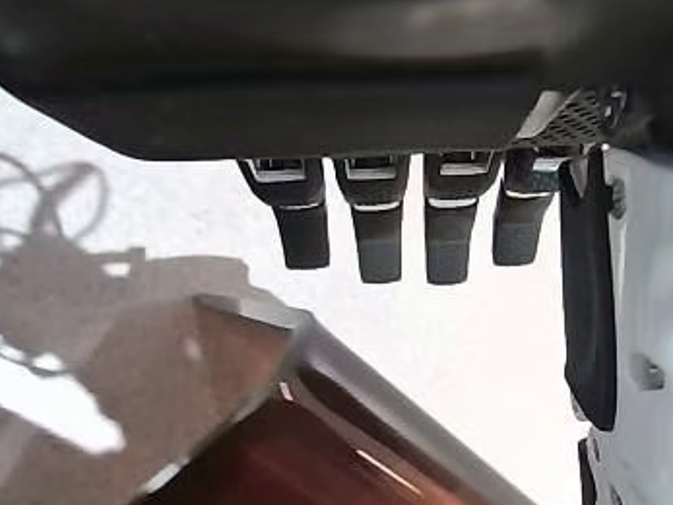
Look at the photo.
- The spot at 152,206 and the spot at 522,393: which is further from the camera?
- The spot at 522,393 is further away.
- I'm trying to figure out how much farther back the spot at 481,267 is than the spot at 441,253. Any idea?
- It's 47.9 centimetres deeper.
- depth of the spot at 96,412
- The depth is 54.7 centimetres.
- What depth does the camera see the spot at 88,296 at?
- It's roughly 55.5 centimetres from the lens.
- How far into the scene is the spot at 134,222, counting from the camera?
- 57.5 centimetres, roughly.
